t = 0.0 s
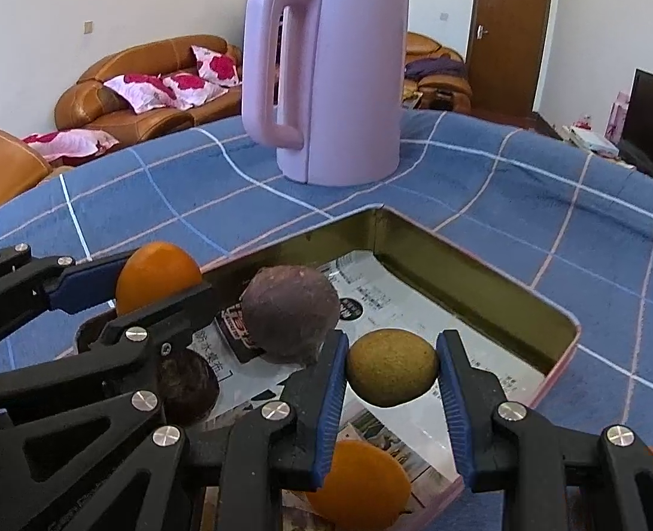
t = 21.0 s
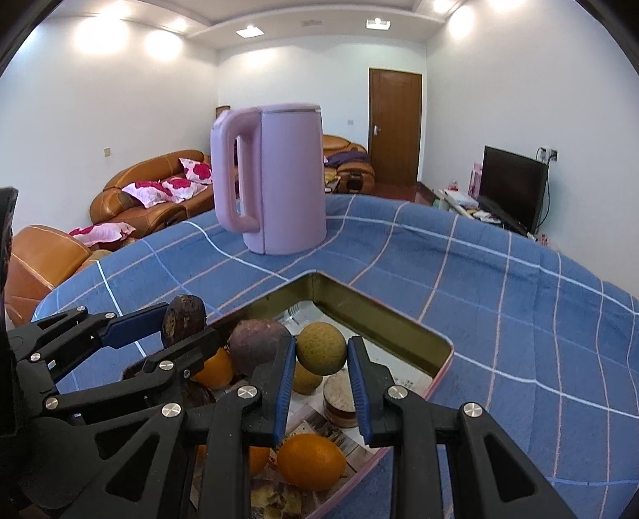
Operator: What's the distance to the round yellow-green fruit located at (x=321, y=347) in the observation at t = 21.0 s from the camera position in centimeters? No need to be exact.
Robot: Around 11 centimetres
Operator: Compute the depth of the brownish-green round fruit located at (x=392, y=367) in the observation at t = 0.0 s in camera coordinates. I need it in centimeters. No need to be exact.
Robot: Around 10 centimetres
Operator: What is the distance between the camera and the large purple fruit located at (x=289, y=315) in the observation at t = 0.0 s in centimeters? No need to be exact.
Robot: Around 17 centimetres
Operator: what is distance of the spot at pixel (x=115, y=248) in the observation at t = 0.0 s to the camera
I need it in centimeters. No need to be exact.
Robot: Around 27 centimetres
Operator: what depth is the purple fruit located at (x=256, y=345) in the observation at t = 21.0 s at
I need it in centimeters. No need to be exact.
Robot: Around 16 centimetres
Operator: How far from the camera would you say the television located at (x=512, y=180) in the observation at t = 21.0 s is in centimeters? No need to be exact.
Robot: Around 126 centimetres
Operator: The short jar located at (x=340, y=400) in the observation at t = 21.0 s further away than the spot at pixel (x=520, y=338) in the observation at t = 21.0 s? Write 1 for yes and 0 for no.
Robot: 0
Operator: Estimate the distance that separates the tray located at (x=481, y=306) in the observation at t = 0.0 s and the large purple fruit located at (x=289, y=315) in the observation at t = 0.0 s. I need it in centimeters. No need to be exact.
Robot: Around 11 centimetres
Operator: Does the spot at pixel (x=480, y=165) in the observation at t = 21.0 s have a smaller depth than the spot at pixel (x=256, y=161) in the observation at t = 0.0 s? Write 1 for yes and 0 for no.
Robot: 0
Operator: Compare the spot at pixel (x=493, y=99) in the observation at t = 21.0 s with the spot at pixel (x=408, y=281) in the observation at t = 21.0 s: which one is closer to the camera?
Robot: The spot at pixel (x=408, y=281) in the observation at t = 21.0 s
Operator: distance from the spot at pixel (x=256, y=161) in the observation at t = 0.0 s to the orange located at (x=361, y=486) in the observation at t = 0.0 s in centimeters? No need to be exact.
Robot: Around 36 centimetres
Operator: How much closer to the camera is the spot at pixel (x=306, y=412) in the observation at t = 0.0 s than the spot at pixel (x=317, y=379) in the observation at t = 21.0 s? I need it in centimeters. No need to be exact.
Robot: 9 centimetres
